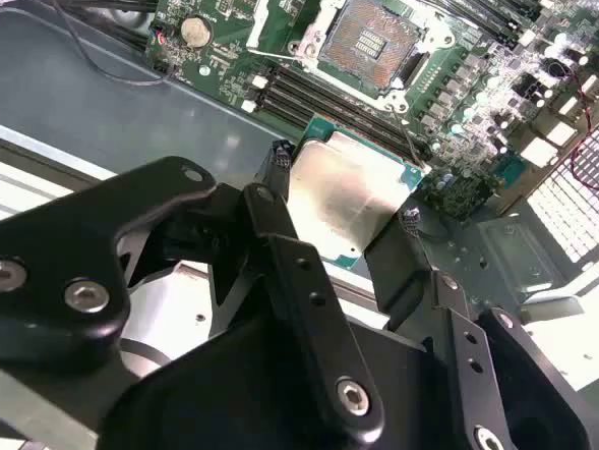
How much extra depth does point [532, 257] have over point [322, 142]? 12.7 centimetres.
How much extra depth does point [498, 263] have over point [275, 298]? 19.6 centimetres.
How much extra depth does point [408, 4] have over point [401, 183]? 11.6 centimetres.
